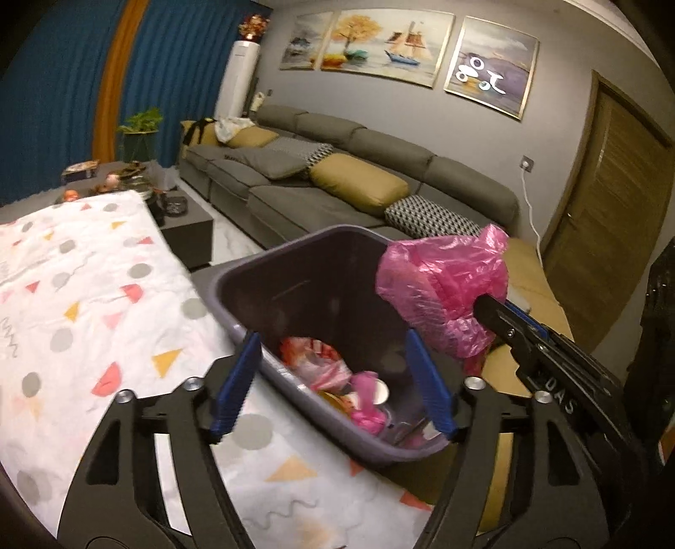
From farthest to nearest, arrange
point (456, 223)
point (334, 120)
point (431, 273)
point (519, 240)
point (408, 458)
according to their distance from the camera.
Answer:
point (334, 120)
point (519, 240)
point (456, 223)
point (431, 273)
point (408, 458)

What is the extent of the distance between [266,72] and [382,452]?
353.0cm

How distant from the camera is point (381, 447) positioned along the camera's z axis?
0.383 ft

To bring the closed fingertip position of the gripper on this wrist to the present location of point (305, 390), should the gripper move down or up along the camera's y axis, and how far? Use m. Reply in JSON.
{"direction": "down", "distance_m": 0.038}

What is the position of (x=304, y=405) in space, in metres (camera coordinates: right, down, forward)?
(-0.021, 0.093, 0.158)

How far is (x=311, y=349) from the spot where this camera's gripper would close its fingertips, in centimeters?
19.6

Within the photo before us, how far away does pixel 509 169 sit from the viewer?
1333 mm

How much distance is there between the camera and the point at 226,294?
0.219 metres

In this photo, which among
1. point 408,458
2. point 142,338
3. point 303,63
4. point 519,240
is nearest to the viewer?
point 408,458

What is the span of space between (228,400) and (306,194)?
153.1 cm

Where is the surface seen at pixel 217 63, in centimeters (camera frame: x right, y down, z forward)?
(-144.6, -253.2, 214.6)

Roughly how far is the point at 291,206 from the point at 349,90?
1.442m

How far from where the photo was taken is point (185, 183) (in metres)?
2.147

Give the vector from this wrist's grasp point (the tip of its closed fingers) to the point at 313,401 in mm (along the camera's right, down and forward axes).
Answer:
(-12, 44, 8)

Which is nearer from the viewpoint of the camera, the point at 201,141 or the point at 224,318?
the point at 224,318

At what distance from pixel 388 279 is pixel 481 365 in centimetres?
10.0

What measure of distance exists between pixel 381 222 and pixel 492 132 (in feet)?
3.443

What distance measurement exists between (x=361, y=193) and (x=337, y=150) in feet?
2.064

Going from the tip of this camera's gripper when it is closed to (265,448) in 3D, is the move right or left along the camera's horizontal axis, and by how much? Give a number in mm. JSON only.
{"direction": "left", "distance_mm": 49}

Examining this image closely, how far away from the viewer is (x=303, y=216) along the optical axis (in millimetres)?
1257

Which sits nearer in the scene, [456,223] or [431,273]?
[431,273]

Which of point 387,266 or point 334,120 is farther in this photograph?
point 334,120

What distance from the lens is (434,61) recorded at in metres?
1.369

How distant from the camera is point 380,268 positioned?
163 millimetres

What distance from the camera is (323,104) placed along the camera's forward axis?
2092 mm

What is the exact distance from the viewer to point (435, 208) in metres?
1.329

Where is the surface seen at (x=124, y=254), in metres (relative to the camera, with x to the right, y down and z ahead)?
(-0.275, -0.019, 0.253)
